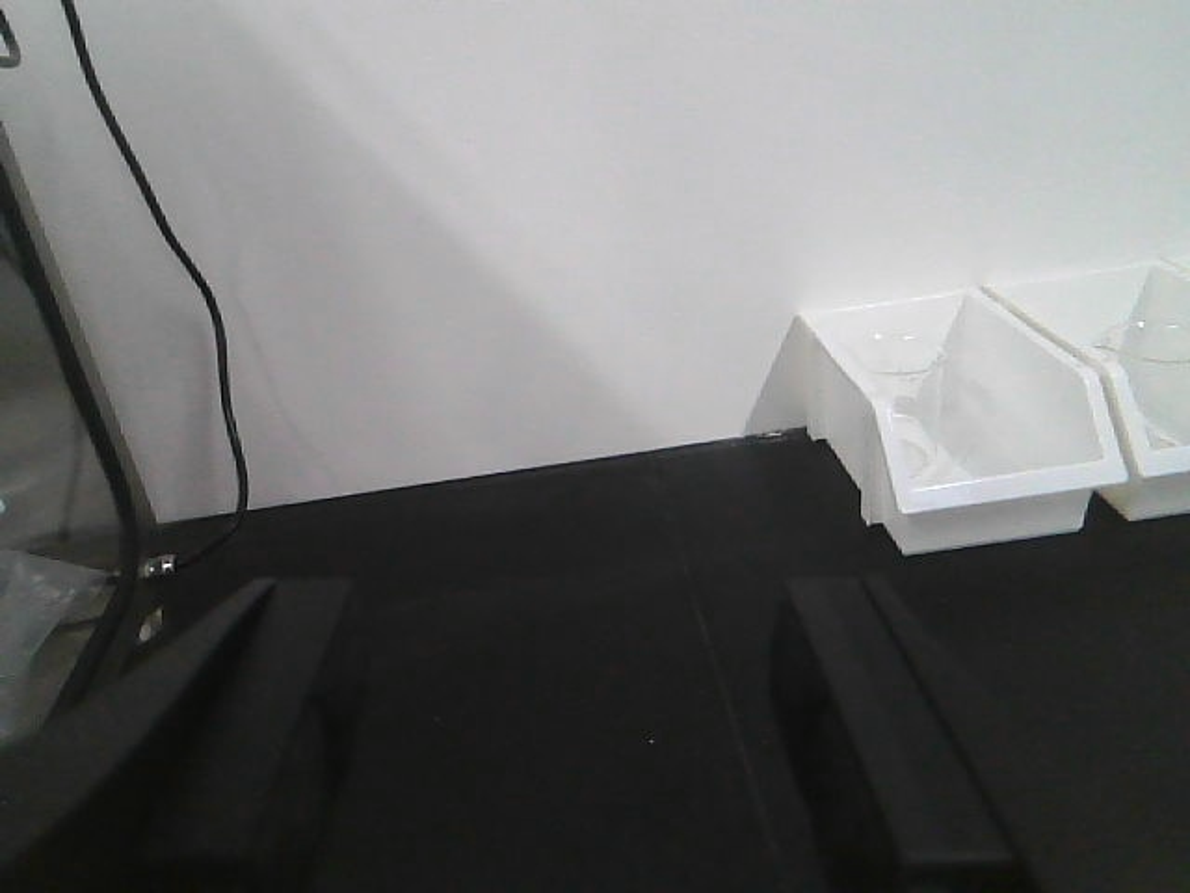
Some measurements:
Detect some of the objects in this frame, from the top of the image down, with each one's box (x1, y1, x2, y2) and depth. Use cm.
- white plastic bin: [987, 262, 1190, 519], 79.4 cm
- white plastic bin: [794, 290, 1125, 554], 76.9 cm
- clear plastic cup: [861, 331, 945, 478], 78.4 cm

